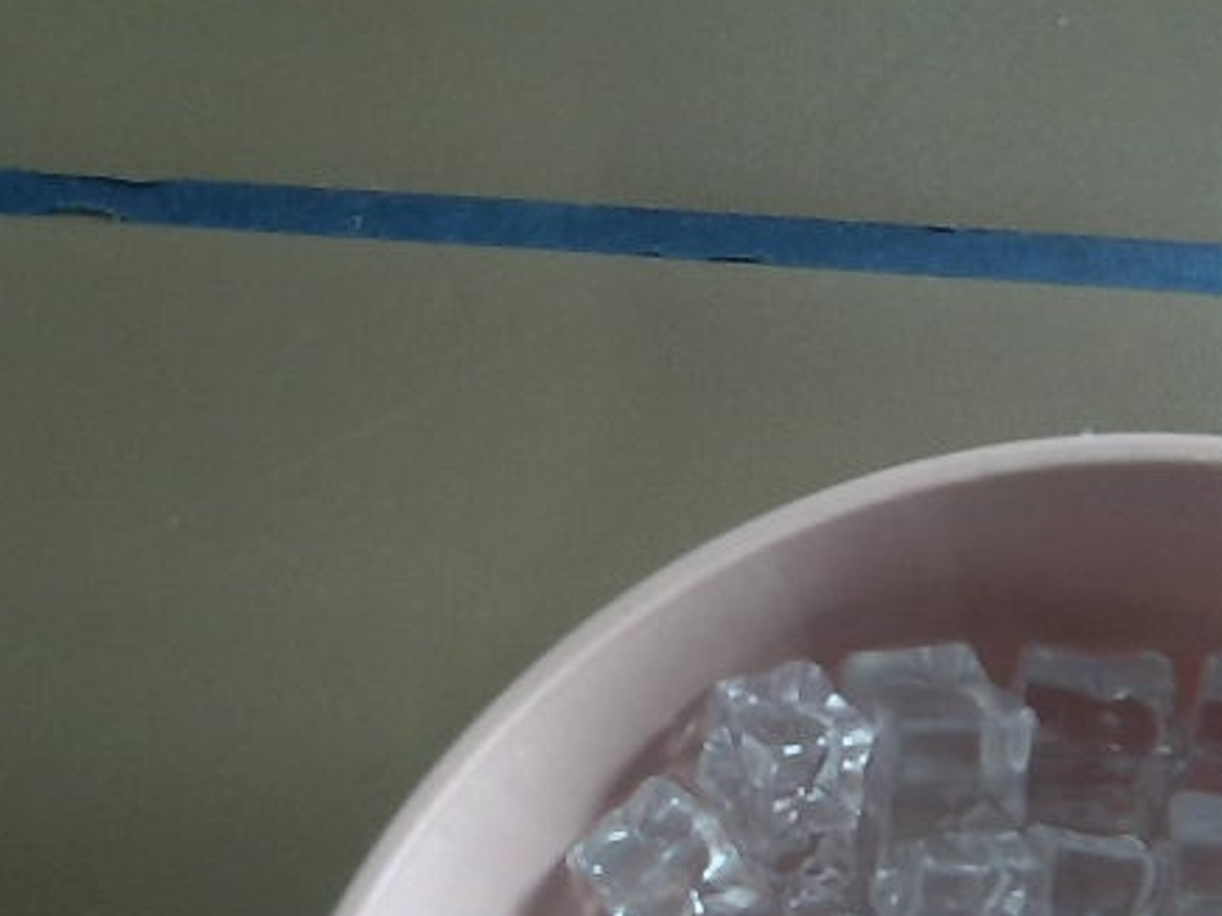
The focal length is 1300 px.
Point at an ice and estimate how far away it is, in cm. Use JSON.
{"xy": [1102, 743], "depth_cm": 19.4}
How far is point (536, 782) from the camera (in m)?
0.165
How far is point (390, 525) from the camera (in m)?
0.252
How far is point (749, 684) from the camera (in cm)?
18.6
